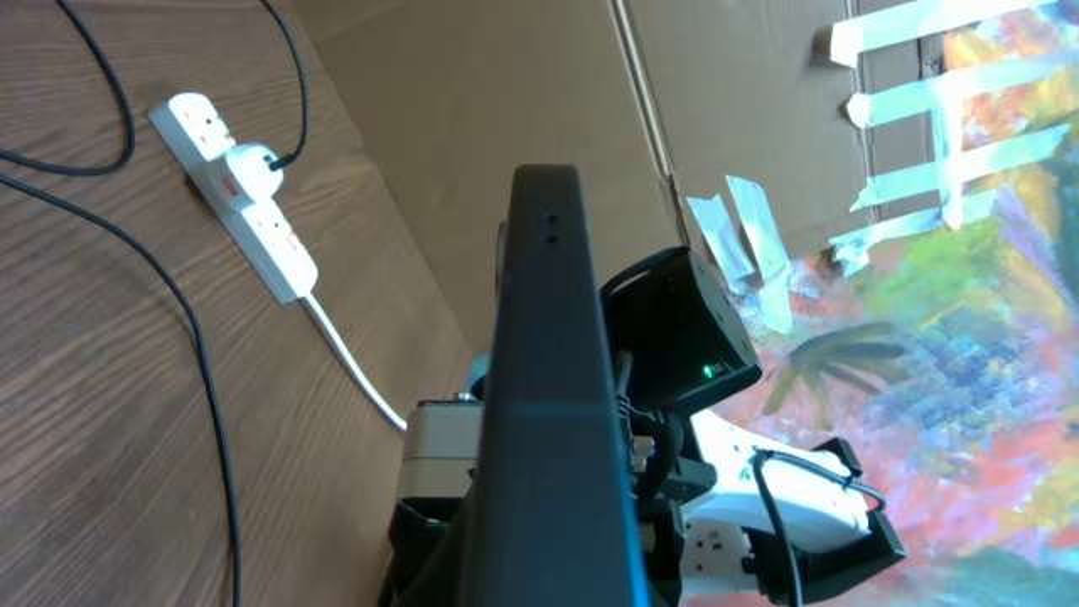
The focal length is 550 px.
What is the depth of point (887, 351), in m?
1.059
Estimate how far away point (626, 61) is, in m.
0.813
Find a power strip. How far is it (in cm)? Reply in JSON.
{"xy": [189, 123], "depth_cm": 47.7}
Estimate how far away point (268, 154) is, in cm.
51.3
